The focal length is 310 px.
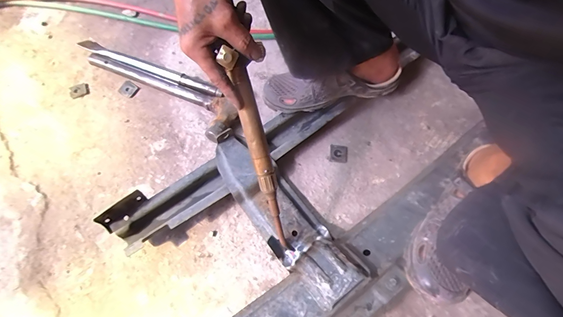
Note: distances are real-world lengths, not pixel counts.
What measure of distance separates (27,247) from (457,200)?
706mm

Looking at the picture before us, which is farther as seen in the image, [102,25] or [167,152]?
[102,25]

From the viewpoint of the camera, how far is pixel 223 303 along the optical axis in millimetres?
509

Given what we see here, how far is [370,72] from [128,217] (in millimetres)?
484

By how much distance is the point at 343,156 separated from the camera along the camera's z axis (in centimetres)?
59.9

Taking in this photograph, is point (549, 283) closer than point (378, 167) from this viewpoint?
Yes

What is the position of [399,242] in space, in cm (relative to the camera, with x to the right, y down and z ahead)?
(17.7, 12.6, 46.3)

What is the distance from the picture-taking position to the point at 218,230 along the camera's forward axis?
0.55 metres

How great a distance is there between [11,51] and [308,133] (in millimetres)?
708

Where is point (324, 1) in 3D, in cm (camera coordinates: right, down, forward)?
(5.6, -20.3, 40.1)

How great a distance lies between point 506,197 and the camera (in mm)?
236

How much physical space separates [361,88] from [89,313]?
23.57 inches

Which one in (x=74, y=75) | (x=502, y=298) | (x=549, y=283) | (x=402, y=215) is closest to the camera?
(x=549, y=283)

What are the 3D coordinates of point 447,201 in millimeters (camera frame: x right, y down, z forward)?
(240, 63, 446)

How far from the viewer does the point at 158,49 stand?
696 mm

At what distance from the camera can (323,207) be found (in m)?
0.56

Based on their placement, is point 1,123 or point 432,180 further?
point 1,123

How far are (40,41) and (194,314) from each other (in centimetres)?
70.0

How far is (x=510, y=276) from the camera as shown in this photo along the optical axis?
0.24 metres

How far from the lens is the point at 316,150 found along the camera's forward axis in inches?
23.74

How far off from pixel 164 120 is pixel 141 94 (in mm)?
83

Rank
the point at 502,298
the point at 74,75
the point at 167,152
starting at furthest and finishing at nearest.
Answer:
the point at 74,75, the point at 167,152, the point at 502,298

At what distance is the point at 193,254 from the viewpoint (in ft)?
1.76
